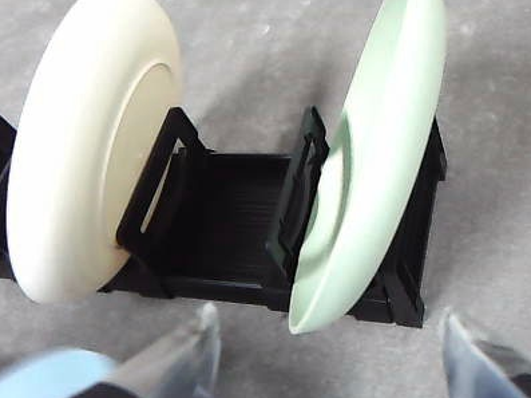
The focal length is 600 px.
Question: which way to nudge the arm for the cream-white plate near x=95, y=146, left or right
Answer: left

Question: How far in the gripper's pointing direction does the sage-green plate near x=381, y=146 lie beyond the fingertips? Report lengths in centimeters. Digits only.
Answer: 10.4

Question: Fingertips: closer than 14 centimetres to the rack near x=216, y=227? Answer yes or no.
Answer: no

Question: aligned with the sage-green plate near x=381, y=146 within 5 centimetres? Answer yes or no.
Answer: yes

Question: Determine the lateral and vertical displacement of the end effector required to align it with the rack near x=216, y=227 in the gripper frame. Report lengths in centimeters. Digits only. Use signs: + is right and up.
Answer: (-8.3, -9.7)

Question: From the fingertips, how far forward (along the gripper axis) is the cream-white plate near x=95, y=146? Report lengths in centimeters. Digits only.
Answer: 17.4

